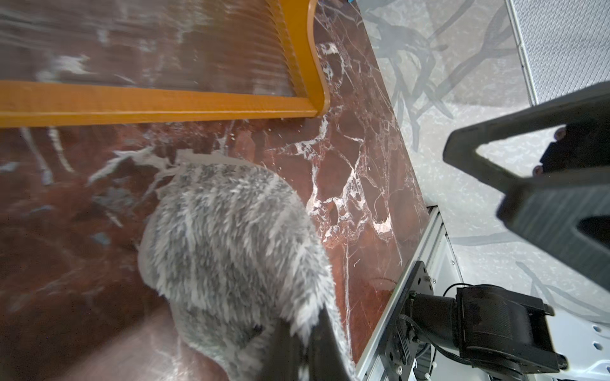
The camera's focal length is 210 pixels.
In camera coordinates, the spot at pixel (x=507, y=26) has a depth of 39.2 cm.
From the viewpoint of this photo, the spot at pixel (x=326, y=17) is 36.7 cm away.
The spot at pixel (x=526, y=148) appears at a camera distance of 42.4 cm.
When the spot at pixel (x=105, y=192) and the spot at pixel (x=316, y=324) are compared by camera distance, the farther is the spot at pixel (x=105, y=192).
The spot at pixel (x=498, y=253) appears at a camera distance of 51.3 cm.
